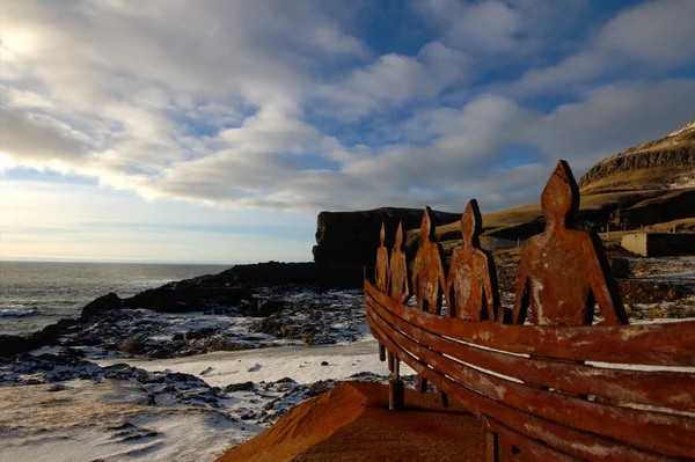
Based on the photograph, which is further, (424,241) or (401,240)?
(401,240)

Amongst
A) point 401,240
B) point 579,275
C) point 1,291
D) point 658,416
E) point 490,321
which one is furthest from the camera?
point 1,291

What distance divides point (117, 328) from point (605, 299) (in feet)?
86.9

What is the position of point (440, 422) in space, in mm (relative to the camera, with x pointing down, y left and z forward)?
(1562, -762, 3449)

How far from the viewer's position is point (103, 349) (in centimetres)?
1911

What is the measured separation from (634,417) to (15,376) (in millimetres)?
13486

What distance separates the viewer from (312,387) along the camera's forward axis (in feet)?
28.4

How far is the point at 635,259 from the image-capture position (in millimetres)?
21906

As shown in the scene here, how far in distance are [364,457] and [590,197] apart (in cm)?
6542

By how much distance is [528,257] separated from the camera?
188 cm

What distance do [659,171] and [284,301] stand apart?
81.1 metres

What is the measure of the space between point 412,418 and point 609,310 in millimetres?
2454

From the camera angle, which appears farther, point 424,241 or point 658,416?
point 424,241

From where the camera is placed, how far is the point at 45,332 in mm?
19734

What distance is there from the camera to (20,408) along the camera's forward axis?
276 inches

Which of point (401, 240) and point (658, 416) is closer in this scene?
point (658, 416)

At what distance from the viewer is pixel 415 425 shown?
132 inches

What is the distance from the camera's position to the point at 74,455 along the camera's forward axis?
5.11m

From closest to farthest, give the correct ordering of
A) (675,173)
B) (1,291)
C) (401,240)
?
(401,240) → (1,291) → (675,173)

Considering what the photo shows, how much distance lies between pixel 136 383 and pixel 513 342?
9755 mm

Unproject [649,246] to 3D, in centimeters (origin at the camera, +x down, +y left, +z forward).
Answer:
(86, -1731, 2422)

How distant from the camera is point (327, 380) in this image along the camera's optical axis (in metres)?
9.29

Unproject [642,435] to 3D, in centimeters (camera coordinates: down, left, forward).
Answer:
(59, -85, 121)
